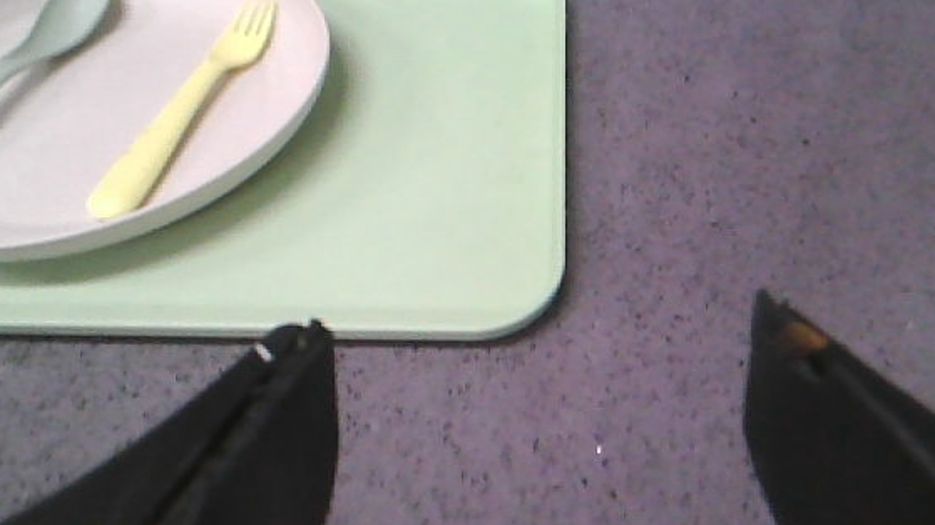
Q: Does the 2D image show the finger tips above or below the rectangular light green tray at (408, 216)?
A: The finger tips appear below the rectangular light green tray at (408, 216) in the 2D image.
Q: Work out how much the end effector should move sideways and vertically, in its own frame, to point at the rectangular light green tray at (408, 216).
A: To center the rectangular light green tray at (408, 216) on the tool axis, the gripper moves 5.3 centimeters to the left and 8.1 centimeters down.
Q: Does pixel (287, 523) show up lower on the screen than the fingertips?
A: Yes.
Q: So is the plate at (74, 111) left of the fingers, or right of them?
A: Left for the plate at (74, 111).
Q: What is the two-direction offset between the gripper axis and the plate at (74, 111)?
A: To center the plate at (74, 111) on the tool axis, the gripper moves 22.6 centimeters to the left and 5.5 centimeters down.
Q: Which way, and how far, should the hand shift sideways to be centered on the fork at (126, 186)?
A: 17.8 centimeters to the left, more or less.
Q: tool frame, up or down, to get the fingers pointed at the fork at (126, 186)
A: In the end effector's frame, the vertical direction toward the fork at (126, 186) is down.
